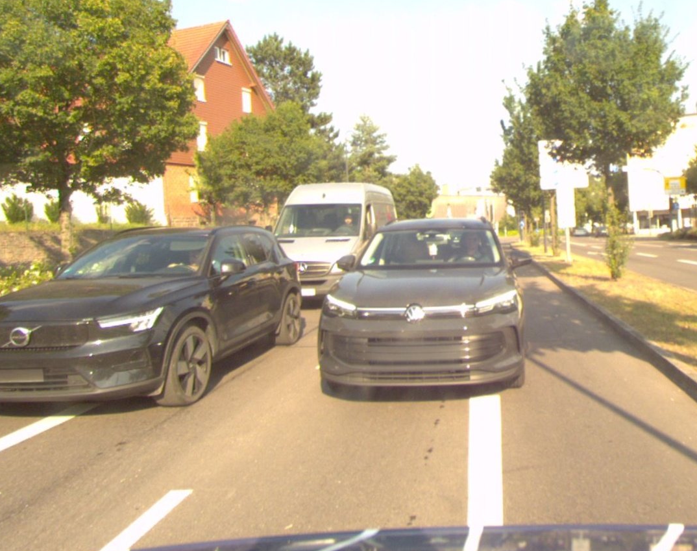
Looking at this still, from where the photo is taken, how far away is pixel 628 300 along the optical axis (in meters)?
10.4

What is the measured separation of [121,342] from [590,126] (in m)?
9.08

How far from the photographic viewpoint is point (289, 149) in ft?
83.3

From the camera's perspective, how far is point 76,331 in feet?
16.9

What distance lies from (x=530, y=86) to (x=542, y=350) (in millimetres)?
6788

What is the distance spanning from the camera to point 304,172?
26.5m

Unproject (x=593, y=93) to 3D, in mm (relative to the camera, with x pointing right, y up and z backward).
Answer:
(5530, 4070, -12152)

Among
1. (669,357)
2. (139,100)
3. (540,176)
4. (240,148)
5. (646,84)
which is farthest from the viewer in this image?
(240,148)

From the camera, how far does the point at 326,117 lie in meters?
44.7

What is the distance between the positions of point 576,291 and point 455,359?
880cm

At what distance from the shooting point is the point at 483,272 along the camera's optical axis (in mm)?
6818

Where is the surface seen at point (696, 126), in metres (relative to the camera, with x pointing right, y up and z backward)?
(42.55, 18.01, -63.81)

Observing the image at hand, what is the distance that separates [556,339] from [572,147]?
634 centimetres

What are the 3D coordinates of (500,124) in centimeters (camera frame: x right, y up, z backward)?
(632, 614, -2296)

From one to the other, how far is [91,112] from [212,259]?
12.1 metres

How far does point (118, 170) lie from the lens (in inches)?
749

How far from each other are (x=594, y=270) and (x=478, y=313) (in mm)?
13894

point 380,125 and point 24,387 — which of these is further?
point 380,125

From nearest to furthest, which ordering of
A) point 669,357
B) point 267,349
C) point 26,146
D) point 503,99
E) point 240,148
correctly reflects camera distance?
1. point 669,357
2. point 267,349
3. point 26,146
4. point 503,99
5. point 240,148

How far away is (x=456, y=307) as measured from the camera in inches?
190

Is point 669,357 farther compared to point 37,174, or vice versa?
point 37,174

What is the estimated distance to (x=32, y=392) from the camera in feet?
17.0

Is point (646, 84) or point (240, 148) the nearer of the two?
point (646, 84)
